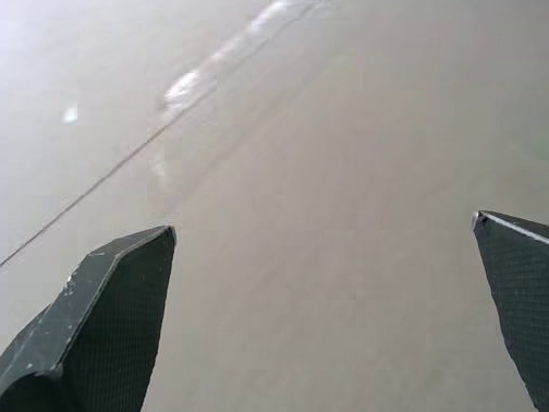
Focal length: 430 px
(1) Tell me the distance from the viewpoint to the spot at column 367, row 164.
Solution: 20.6 cm.
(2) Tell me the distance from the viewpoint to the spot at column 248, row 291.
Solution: 17.5 cm.
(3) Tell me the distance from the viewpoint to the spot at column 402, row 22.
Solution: 25.9 cm.
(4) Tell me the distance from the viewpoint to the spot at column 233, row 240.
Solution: 19.0 cm.
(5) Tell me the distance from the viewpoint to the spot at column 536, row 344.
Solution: 7.5 cm.
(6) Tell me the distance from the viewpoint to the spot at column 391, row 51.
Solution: 24.6 cm.
